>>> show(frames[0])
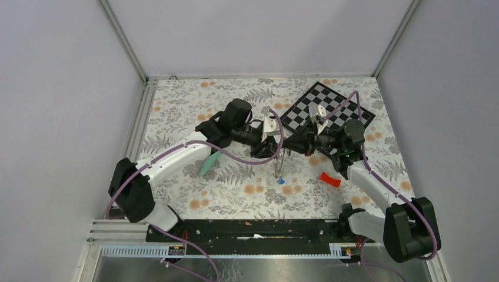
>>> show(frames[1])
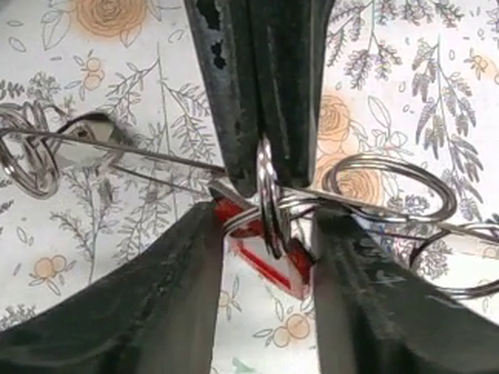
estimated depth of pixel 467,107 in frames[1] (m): 0.375
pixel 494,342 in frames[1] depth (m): 0.074
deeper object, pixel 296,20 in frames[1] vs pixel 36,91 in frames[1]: pixel 36,91 in frames[1]
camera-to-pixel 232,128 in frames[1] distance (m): 0.091
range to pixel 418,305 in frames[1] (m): 0.088
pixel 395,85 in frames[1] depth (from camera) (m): 0.377
